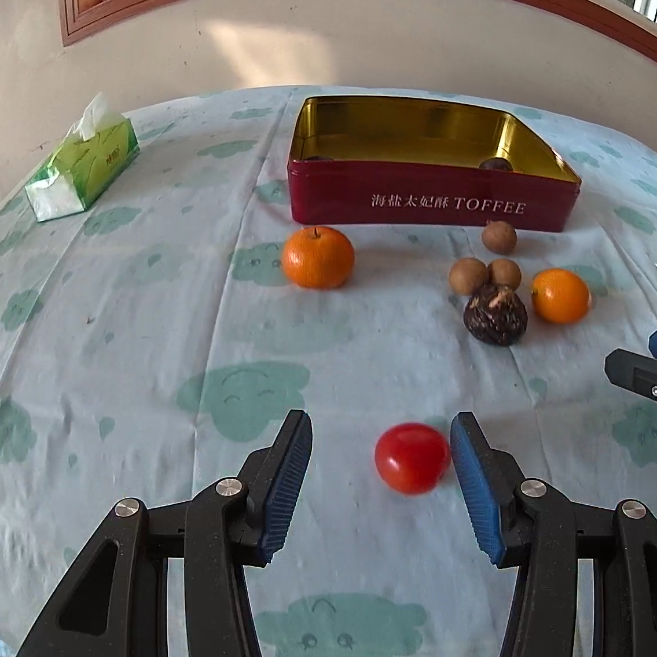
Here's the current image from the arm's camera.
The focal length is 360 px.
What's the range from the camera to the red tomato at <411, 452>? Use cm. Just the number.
13.0
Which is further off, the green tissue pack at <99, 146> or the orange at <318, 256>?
green tissue pack
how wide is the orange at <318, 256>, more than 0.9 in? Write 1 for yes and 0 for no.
1
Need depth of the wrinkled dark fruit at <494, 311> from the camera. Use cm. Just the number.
18.4
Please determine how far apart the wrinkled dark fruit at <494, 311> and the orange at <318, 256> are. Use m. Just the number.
0.100
